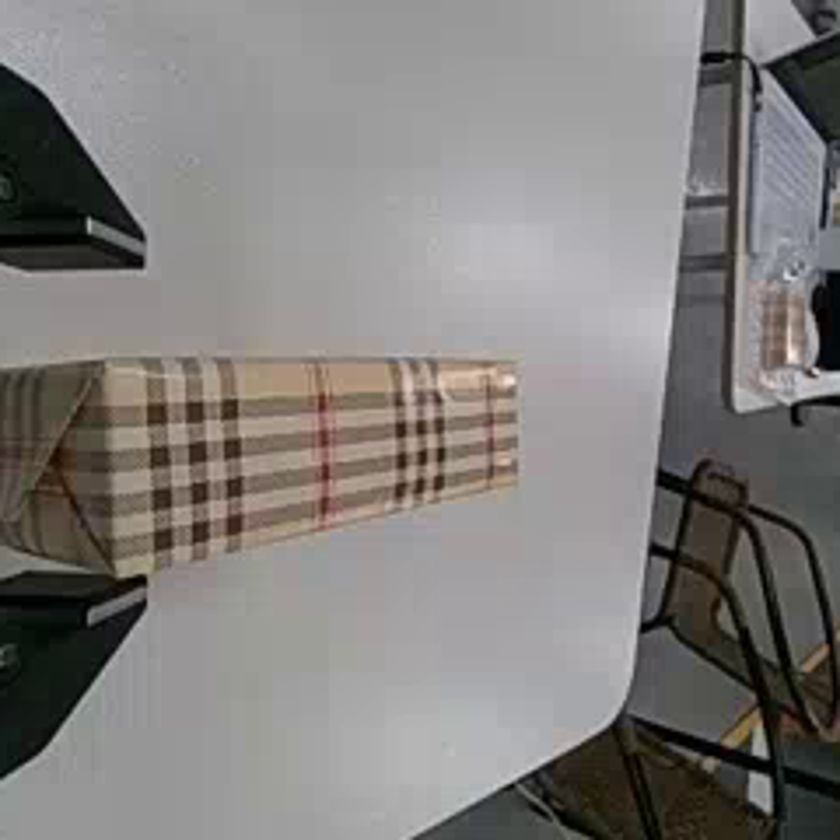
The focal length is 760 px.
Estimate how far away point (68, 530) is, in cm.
10.9
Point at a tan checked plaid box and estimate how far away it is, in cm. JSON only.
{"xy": [124, 463], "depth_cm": 10.4}
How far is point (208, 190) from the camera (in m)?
0.22
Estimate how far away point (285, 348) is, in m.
0.25
